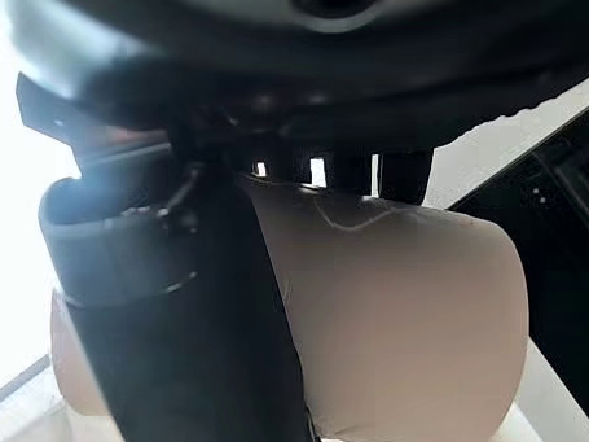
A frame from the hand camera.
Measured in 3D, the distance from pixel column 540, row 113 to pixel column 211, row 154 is 378 millimetres.
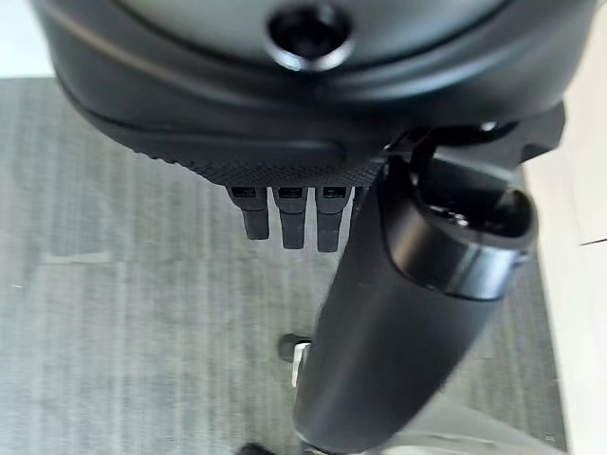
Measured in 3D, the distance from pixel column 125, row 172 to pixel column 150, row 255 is 177 millimetres.
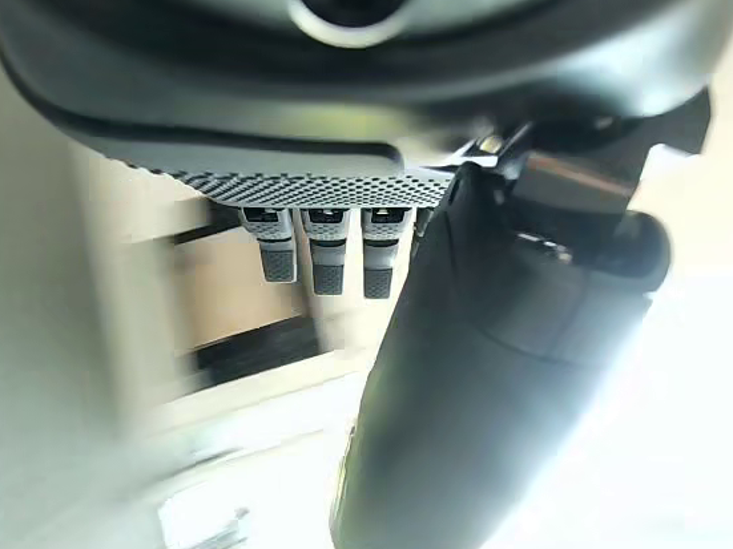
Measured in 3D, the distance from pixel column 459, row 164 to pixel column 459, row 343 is 28 millimetres.
